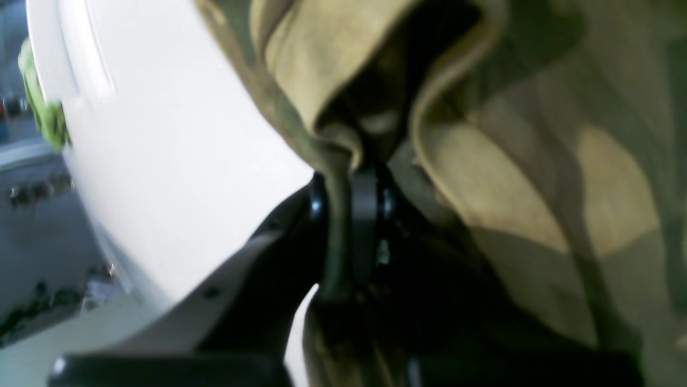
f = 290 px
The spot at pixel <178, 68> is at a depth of 8 in.
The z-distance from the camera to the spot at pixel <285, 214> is 4 in.
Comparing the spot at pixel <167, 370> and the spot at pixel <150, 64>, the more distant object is the spot at pixel <150, 64>.
